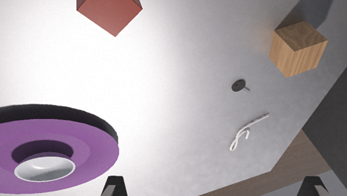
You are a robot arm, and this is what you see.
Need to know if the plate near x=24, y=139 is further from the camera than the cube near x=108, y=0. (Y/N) Y
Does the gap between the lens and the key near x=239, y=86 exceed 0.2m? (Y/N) Y
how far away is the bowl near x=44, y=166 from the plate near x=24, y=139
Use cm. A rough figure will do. It comes to 8cm.
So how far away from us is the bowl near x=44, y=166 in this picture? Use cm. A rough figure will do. I'd estimate 40cm.
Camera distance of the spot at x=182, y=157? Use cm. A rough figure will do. About 54cm.
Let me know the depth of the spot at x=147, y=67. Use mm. Its depth is about 308mm.
